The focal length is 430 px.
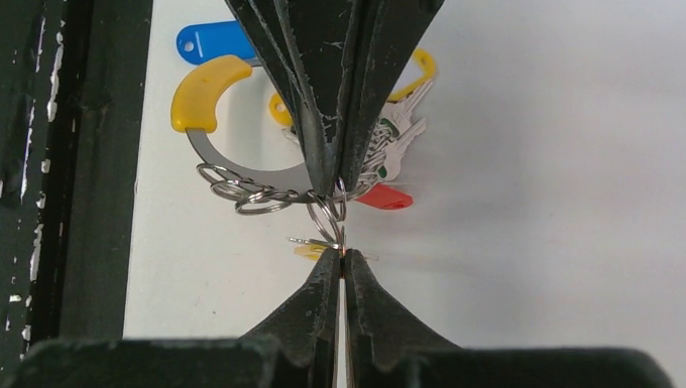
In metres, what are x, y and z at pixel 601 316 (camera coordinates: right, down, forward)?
(0.176, 0.084, 0.289)

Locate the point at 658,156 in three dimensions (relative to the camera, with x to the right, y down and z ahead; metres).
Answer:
(0.237, -0.028, 0.322)

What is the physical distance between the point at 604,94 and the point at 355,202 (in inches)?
8.27

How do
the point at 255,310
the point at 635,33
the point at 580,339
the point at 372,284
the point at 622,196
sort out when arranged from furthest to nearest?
1. the point at 635,33
2. the point at 622,196
3. the point at 580,339
4. the point at 255,310
5. the point at 372,284

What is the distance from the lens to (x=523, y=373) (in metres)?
0.03

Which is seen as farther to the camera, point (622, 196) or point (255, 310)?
point (622, 196)

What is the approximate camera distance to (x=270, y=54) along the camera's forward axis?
143 millimetres

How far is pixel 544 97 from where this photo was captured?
0.30 meters

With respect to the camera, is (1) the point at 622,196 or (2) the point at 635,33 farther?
(2) the point at 635,33

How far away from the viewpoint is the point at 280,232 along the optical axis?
243mm

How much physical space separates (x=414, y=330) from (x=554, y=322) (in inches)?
9.53

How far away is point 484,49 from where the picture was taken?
296mm

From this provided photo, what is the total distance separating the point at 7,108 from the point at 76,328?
0.12 metres

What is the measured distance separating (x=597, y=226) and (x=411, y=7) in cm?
26.6

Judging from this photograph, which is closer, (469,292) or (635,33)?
(469,292)

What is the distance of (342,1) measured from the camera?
0.302ft

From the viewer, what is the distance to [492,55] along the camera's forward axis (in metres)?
0.30

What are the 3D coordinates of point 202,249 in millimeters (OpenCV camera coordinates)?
(-75, 30, 231)

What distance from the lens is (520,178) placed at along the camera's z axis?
0.29 meters

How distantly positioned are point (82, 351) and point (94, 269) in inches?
8.96

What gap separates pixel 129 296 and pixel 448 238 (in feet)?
0.60

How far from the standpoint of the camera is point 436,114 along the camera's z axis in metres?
0.28

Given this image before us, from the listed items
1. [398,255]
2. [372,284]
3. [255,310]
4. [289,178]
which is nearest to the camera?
[372,284]
